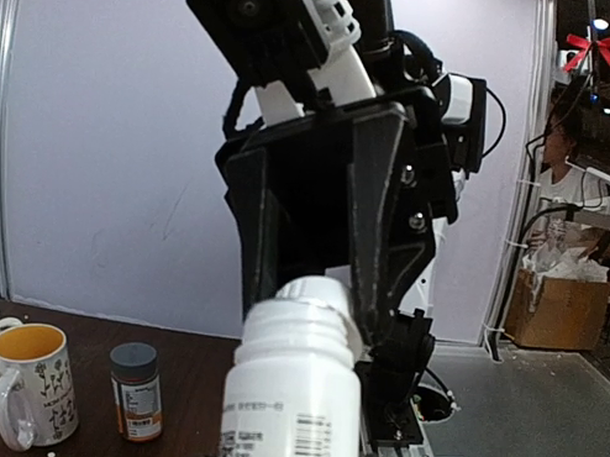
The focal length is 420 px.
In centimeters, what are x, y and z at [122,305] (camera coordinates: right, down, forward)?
(-35.9, 14.9, 75.6)

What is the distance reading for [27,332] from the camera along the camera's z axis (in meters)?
0.39

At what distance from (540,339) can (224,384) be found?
2.086ft

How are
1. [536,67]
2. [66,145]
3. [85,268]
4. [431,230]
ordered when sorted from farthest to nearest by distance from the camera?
[85,268], [66,145], [536,67], [431,230]

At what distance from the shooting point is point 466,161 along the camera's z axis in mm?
493

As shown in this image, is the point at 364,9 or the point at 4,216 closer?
the point at 364,9

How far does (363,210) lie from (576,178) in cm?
74.6

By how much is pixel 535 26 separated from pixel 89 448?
95.1 cm

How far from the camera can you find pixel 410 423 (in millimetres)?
497

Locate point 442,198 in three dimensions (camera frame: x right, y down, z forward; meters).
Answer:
(0.061, -0.014, 0.179)

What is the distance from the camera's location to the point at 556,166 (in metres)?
0.67

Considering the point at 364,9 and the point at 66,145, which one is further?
the point at 66,145

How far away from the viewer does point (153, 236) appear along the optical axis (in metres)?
0.73

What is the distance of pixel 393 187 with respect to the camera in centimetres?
13.1

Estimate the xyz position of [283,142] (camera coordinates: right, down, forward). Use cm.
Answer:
(-0.8, -3.4, 16.3)

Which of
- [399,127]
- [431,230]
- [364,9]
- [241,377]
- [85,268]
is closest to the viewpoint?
[241,377]

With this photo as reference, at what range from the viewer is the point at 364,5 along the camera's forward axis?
0.20 metres

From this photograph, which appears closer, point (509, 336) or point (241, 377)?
point (241, 377)

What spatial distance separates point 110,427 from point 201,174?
0.44 m

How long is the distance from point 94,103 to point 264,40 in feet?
2.23

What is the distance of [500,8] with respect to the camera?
0.64m

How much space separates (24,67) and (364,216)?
853 mm

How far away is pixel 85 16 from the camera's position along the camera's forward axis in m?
0.65
